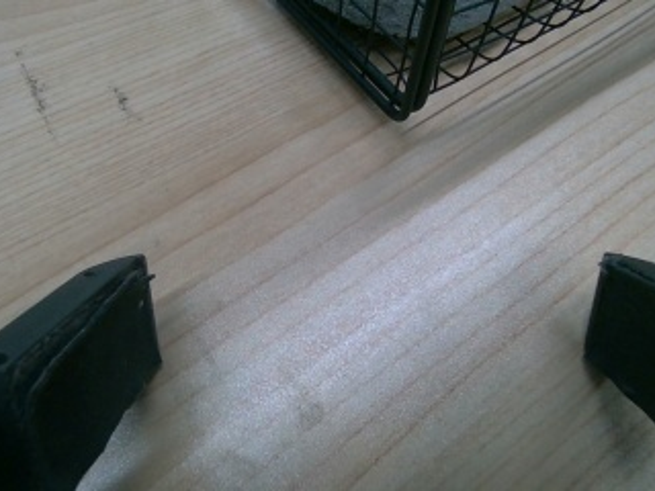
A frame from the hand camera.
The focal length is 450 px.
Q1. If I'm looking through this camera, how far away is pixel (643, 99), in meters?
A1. 0.129 meters

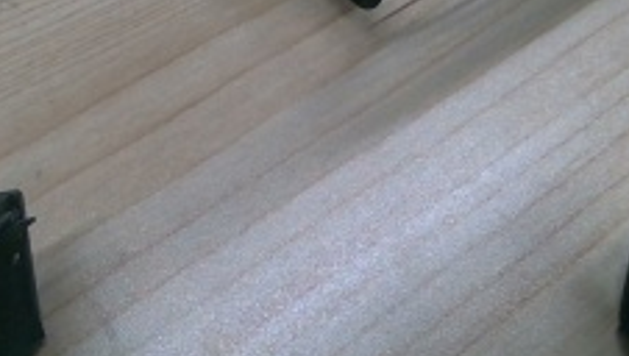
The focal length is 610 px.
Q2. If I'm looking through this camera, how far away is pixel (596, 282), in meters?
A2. 0.103 meters

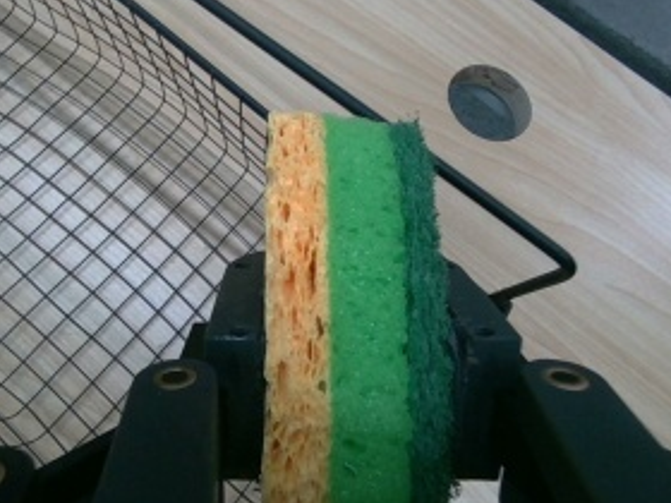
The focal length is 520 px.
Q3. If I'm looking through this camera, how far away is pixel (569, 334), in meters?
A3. 0.261 meters

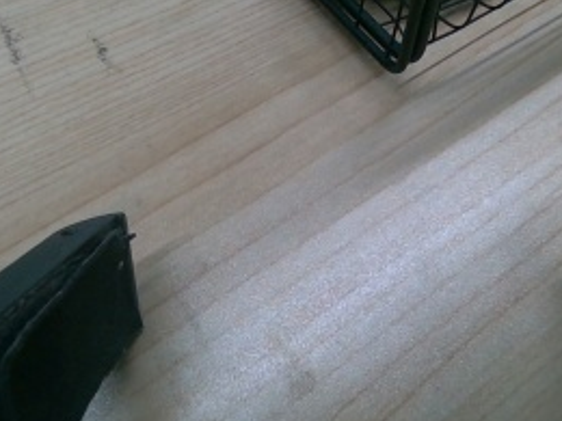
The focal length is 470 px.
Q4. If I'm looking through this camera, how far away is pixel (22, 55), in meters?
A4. 0.133 meters

